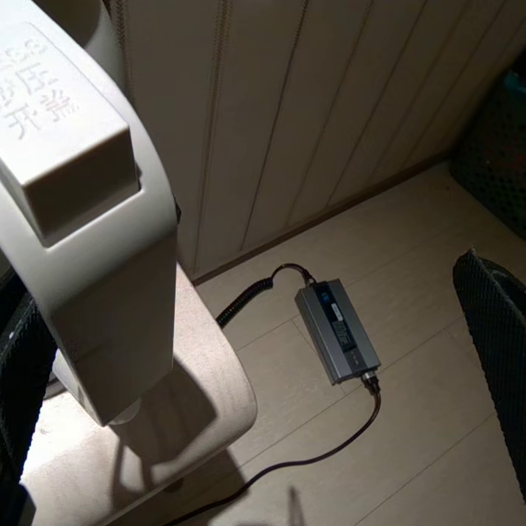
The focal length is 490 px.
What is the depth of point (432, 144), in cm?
124.4
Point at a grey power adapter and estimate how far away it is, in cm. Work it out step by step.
Location: (331, 318)
Edge pixels: (314, 283), (357, 376)
Span in pixels = sqrt((357 - 314)^2 + (376 - 283)^2) = 102 px
Physical span: about 22.9 cm
Depth = focal length * physical span / span in pixels = 490 * 22.9 / 102 = 110.0 cm
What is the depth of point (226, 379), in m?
0.270
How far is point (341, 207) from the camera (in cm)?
127.7
